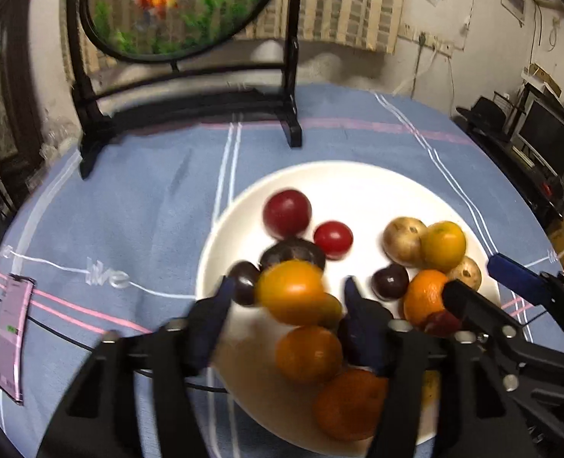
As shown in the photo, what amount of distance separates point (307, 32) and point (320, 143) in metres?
0.659

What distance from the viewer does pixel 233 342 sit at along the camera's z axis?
0.450ft

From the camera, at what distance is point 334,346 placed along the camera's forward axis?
0.115 meters

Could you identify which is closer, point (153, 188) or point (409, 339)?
point (409, 339)

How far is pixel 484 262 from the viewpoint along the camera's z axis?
0.529ft

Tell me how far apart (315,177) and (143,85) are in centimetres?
29.0

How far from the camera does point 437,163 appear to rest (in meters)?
0.290

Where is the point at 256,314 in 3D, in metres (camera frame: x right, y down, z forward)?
(-0.019, 0.061, 0.159)

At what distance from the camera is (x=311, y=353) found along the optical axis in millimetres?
110

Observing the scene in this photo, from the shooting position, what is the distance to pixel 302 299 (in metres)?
0.115

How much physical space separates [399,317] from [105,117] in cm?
48.5

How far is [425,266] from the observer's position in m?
0.165

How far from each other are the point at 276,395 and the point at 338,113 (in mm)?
409

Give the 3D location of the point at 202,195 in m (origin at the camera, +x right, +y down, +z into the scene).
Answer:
(-0.086, -0.036, 0.241)

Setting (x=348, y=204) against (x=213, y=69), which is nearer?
(x=348, y=204)

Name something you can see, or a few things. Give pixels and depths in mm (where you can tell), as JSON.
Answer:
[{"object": "white plate", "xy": [363, 183], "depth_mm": 229}, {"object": "black stand", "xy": [286, 103], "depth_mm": 311}, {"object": "orange", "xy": [290, 291], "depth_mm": 116}, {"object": "pink phone", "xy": [10, 339]}]

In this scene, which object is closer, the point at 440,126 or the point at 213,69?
the point at 213,69

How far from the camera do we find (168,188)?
9.38 inches
